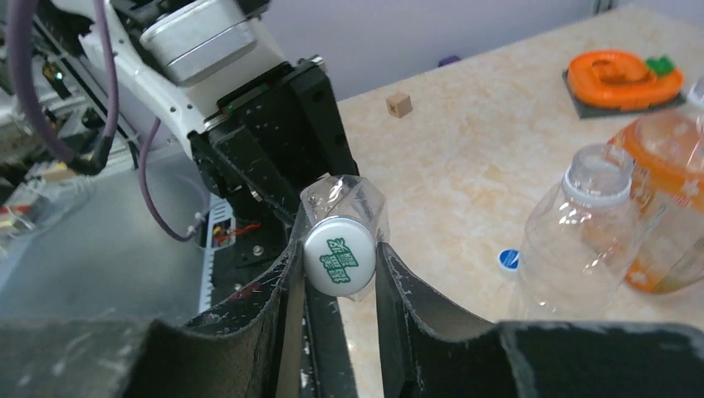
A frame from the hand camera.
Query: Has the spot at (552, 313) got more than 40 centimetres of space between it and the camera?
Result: nope
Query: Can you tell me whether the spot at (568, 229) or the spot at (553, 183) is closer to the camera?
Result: the spot at (568, 229)
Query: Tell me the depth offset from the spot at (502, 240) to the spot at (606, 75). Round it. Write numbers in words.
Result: twelve centimetres
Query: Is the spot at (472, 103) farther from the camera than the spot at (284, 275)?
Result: yep
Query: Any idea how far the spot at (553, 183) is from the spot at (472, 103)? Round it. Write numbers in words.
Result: twenty-two centimetres
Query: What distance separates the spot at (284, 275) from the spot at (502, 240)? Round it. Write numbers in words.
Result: thirty-six centimetres
